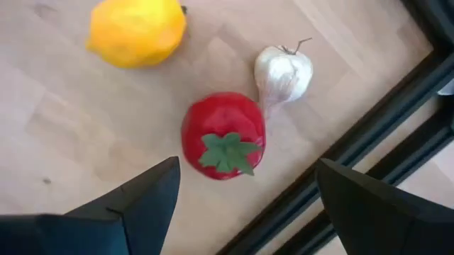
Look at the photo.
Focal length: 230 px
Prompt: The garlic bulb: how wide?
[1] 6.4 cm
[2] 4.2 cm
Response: 2

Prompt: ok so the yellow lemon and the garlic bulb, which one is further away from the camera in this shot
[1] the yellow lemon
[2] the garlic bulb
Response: 2

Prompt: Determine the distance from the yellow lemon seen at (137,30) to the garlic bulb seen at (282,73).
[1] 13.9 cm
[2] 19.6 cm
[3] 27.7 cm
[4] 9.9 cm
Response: 4

